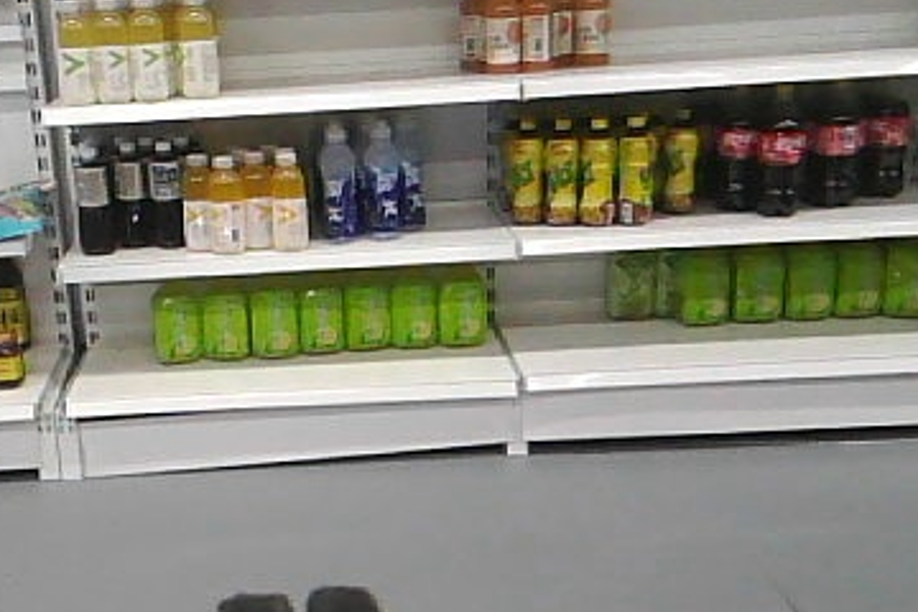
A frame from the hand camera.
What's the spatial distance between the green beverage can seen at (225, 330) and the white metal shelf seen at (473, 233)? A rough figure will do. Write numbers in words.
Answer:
Five hundred thirty-three millimetres.
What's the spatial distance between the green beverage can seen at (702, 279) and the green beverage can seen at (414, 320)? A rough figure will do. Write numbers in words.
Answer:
Five hundred ninety-one millimetres.
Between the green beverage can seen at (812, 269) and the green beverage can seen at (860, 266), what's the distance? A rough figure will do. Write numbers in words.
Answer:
Ninety-nine millimetres.
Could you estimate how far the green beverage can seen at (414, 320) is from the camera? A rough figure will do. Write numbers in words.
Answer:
Two thousand five hundred seventy-nine millimetres.
